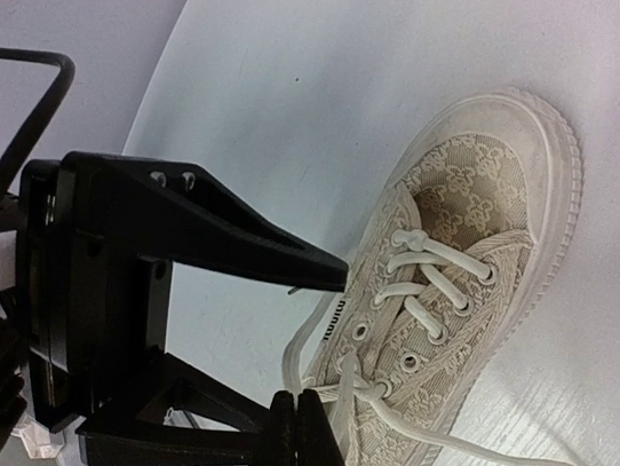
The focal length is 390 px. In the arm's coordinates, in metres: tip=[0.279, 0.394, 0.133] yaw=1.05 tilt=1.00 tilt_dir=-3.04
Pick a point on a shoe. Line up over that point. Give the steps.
Shoe: pixel (478, 215)
Where the gripper would land: (428, 367)
Offset right in the picture ≈ 0.022 m
Offset up in the picture ≈ 0.064 m
Picture right, in the arm's axes = (cos(yaw), sin(yaw)) = (cos(1.05), sin(1.05)) = (0.498, 0.867)
Picture up, in the arm's axes = (-sin(yaw), cos(yaw)) = (-0.867, 0.498)
Move = offset right × picture right + offset up × picture up = 0.022 × (0.498, 0.867) + 0.064 × (-0.867, 0.498) = (-0.045, 0.051) m
Target = tip + move = (0.279, 0.394) + (-0.045, 0.051) = (0.234, 0.445) m
Length of the move = √((-0.045)² + 0.051²) = 0.068 m
Lined up already (within 0.02 m)? 0.068 ≥ 0.02, so no
